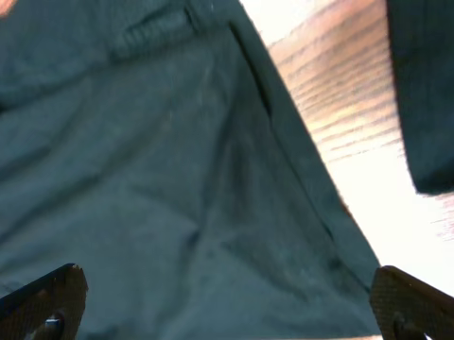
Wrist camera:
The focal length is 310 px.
What's the spacing between the jaw tips and the fabric at (124, 161)? Tell me briefly.
The straight-line distance between the gripper tips and the fabric at (124, 161) is 183 mm.
